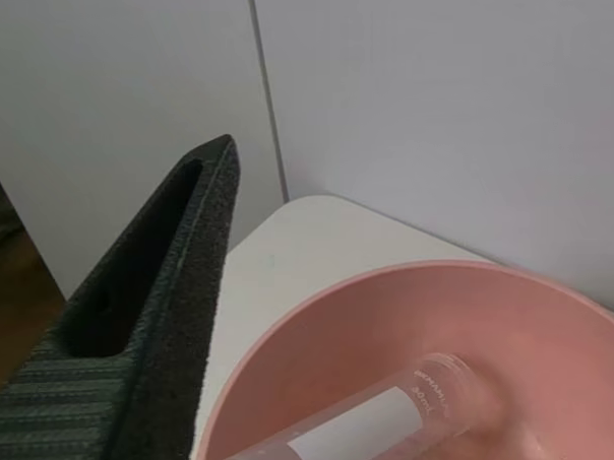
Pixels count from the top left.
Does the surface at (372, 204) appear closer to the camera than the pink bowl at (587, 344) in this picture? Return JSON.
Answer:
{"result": false}
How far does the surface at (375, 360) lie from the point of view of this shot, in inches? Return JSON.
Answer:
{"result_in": 10.2}
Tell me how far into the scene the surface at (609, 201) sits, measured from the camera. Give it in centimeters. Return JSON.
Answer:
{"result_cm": 26.8}
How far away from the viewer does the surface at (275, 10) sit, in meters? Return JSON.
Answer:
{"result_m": 0.314}
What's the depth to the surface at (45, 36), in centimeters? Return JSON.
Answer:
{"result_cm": 46.1}
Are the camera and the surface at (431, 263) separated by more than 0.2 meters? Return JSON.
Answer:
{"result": true}
